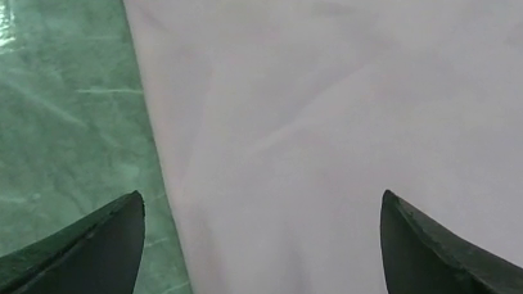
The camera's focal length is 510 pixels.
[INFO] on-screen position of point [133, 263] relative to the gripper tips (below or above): below
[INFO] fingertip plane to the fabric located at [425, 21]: 4.8 in
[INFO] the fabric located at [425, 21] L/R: right
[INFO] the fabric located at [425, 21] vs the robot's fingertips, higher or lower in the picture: higher
